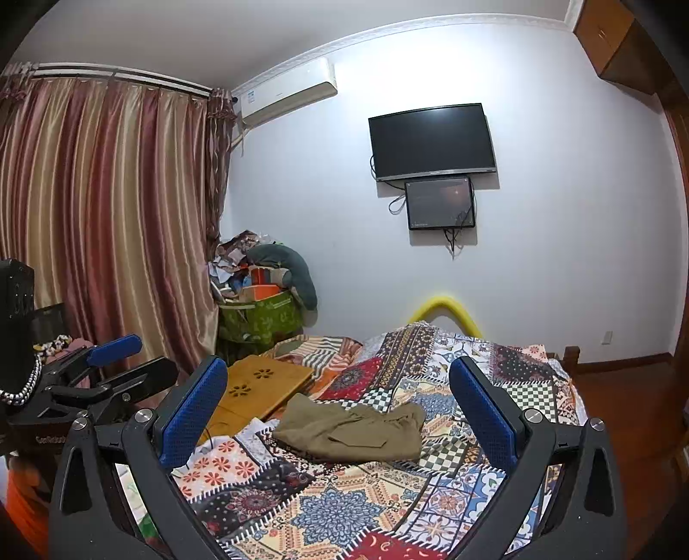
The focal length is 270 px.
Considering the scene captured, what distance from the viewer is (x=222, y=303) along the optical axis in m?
1.761

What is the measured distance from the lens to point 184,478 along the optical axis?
354 millimetres

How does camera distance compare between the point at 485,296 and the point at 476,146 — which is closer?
the point at 476,146

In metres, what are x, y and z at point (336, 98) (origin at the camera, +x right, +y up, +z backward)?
(0.000, 1.337, -1.564)

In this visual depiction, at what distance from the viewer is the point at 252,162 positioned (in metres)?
2.010

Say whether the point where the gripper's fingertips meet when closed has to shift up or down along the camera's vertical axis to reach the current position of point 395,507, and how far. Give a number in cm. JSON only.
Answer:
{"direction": "down", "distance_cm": 30.1}

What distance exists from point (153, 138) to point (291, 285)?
61.34 inches

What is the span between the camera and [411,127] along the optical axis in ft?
4.384

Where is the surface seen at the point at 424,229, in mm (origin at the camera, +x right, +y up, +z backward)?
(508, 325, -1460)

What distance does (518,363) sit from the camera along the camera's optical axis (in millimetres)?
627

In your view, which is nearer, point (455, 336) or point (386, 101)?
point (455, 336)

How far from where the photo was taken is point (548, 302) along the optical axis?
1234 mm

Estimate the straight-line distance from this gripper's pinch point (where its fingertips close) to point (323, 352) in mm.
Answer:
1087

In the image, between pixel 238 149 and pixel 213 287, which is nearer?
pixel 213 287

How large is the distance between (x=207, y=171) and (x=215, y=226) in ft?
1.582

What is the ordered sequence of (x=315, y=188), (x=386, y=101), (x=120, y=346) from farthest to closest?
1. (x=315, y=188)
2. (x=386, y=101)
3. (x=120, y=346)

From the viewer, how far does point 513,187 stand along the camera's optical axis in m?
1.213

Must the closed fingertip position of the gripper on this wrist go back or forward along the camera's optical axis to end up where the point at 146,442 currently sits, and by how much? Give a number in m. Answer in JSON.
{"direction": "back", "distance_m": 0.074}

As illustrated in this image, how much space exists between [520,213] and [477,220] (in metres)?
0.280

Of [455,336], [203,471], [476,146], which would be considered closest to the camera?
[203,471]

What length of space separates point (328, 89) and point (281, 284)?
1.451m

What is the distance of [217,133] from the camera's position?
6.080 feet

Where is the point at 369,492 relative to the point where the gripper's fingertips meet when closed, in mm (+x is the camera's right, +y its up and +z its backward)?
(53, -300, -206)

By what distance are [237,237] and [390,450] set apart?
6.489ft

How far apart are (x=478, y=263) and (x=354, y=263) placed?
802mm

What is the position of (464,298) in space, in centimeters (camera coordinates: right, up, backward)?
(77.8, -7.8, -148.9)

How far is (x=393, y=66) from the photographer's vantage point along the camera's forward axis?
132.1cm
